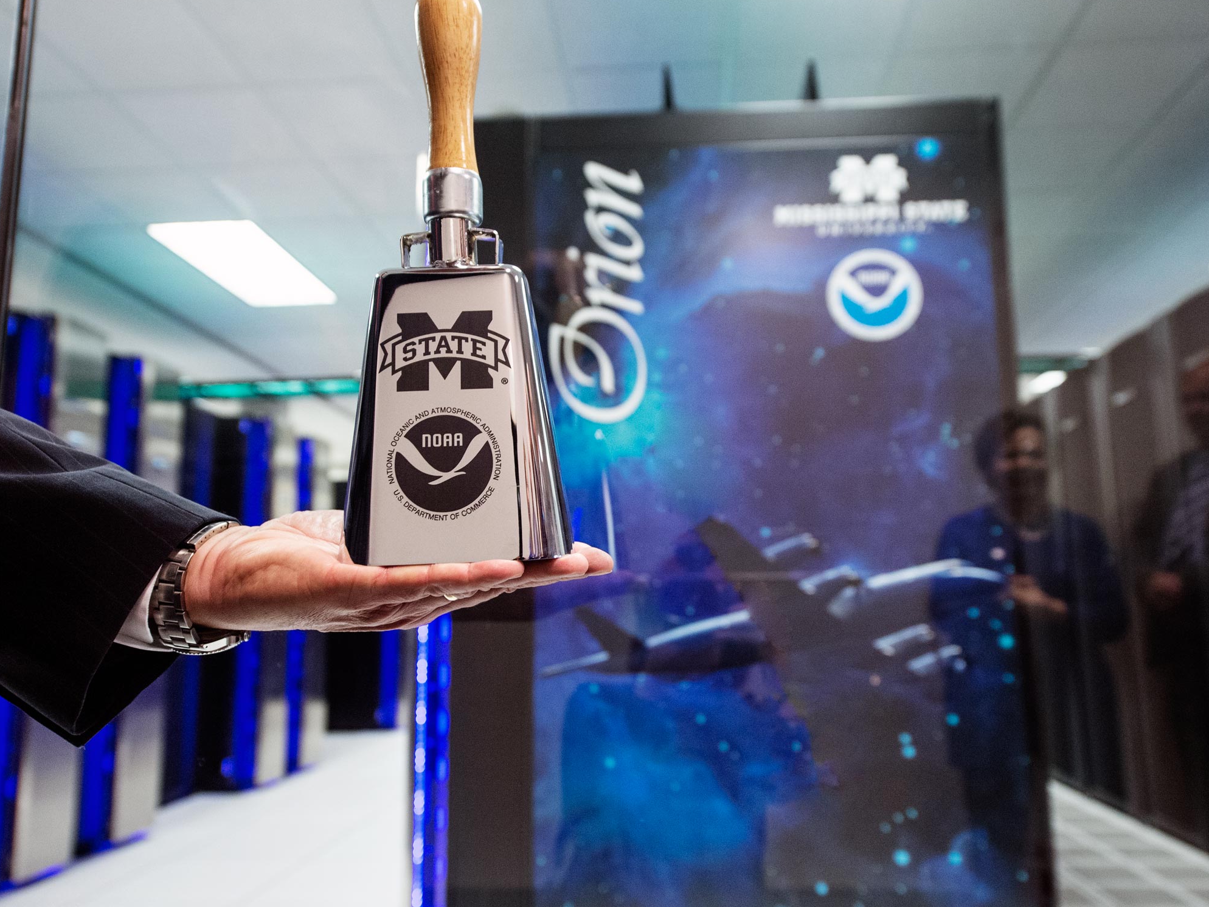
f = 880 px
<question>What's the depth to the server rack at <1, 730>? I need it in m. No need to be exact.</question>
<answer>3.00 m.</answer>
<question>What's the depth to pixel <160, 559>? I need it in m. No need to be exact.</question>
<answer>1.06 m.</answer>
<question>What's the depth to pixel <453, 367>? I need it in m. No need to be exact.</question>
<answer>1.04 m.</answer>
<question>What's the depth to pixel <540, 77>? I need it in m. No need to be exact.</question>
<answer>1.87 m.</answer>
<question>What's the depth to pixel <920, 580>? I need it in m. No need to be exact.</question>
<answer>1.90 m.</answer>
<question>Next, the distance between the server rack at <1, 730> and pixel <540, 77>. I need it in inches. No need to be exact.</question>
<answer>112 in.</answer>
